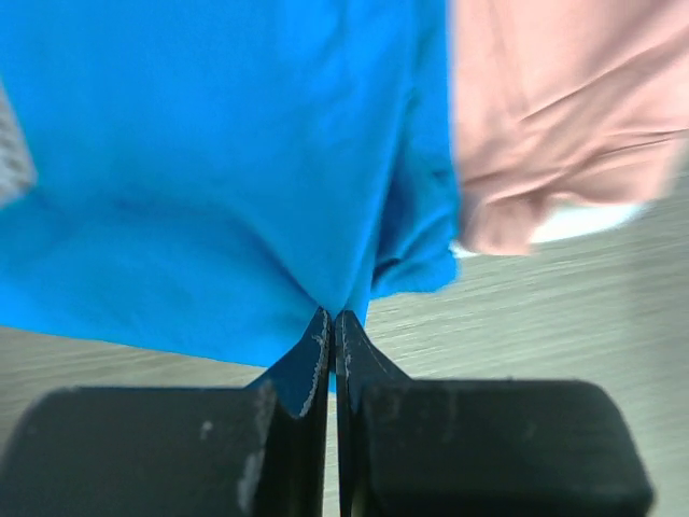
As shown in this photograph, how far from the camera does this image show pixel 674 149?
0.661 ft

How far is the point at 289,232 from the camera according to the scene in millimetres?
194

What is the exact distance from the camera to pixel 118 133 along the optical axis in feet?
0.639

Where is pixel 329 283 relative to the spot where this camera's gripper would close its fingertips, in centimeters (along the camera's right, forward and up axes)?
(-0.3, 3.4, 0.8)

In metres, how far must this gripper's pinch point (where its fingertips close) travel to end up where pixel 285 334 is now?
0.049

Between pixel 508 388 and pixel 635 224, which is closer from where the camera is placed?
pixel 508 388

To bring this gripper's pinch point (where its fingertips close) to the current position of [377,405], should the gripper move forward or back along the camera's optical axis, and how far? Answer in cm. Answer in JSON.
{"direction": "back", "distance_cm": 11.5}

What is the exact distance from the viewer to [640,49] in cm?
18.2

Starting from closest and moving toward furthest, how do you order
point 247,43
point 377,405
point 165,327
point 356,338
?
point 377,405 < point 356,338 < point 247,43 < point 165,327

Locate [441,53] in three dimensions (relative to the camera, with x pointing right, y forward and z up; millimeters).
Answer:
(42, 185, 91)

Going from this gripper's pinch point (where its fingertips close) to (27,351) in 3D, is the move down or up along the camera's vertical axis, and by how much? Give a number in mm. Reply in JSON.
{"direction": "down", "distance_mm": 48}

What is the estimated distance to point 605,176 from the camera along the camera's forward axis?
0.690ft

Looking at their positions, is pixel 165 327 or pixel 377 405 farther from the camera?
pixel 165 327

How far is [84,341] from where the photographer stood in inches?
12.15

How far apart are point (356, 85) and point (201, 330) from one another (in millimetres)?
130

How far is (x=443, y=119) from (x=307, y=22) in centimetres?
7.2

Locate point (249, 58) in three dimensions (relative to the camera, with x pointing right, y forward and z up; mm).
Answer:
(-41, 180, 86)

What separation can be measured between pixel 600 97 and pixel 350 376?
19.0 centimetres

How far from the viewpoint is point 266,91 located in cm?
18.5

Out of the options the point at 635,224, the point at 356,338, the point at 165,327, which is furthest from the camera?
the point at 635,224

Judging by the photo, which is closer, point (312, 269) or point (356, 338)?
point (356, 338)

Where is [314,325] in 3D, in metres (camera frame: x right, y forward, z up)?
(-0.009, 0.123, -0.019)

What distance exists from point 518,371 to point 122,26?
356 mm

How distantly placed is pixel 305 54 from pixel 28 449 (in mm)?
177

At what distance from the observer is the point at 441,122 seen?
19.3 centimetres

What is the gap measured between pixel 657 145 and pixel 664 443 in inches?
13.17

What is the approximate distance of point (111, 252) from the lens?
0.196 metres
